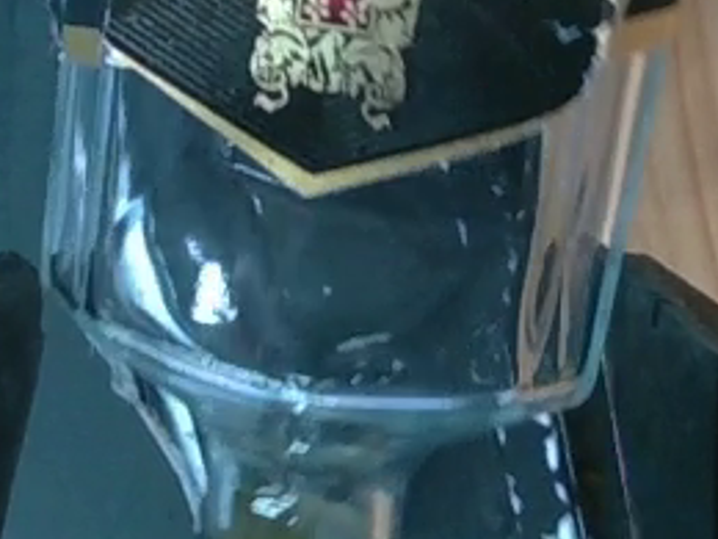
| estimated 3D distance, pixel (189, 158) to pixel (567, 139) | 38 mm |
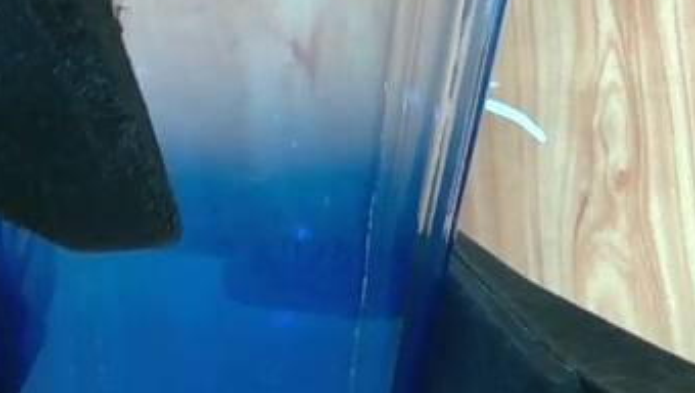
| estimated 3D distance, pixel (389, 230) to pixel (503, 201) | 214 mm |
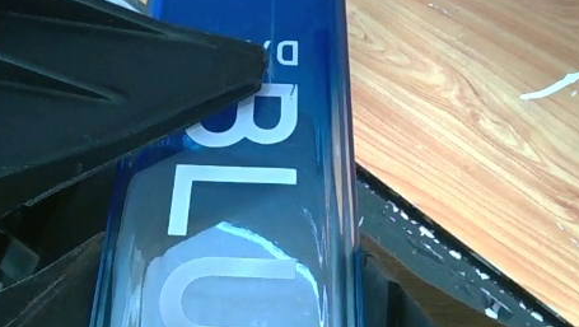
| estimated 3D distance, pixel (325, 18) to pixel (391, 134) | 230 mm |
